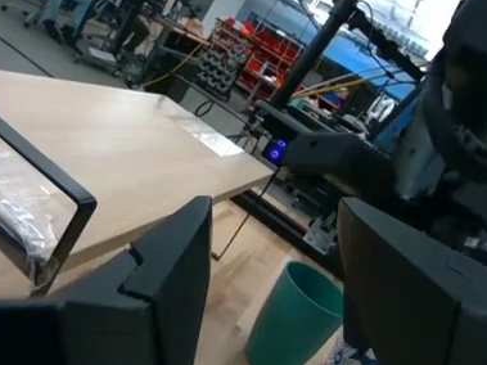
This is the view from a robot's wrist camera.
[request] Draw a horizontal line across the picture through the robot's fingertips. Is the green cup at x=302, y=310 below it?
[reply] Yes.
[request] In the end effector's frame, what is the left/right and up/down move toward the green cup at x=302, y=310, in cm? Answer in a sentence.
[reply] Aligning the claw with the green cup at x=302, y=310 in gripper coordinates takes 5.1 centimeters right and 23.4 centimeters down.
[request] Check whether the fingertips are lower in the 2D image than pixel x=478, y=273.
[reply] No.
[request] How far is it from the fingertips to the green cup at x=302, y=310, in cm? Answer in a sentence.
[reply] The gap from the gripper tips to the green cup at x=302, y=310 is around 32.9 centimeters.
